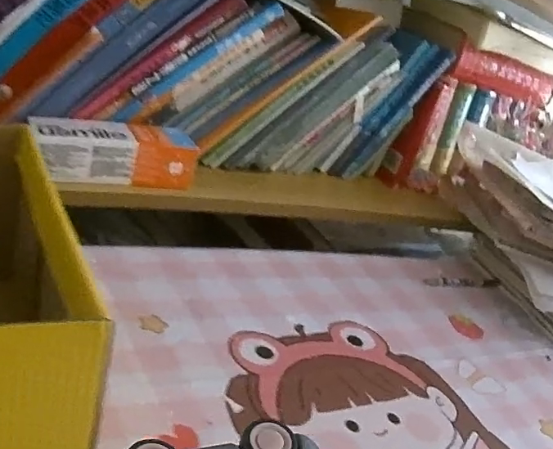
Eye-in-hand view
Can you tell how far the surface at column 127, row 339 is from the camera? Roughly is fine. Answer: ~392 mm
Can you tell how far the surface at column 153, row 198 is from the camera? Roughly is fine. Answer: ~519 mm
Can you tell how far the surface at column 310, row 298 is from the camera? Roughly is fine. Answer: ~516 mm
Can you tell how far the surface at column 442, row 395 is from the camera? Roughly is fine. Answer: ~447 mm
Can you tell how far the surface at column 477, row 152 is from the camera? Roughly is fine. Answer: ~673 mm
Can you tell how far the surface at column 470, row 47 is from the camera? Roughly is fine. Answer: ~707 mm
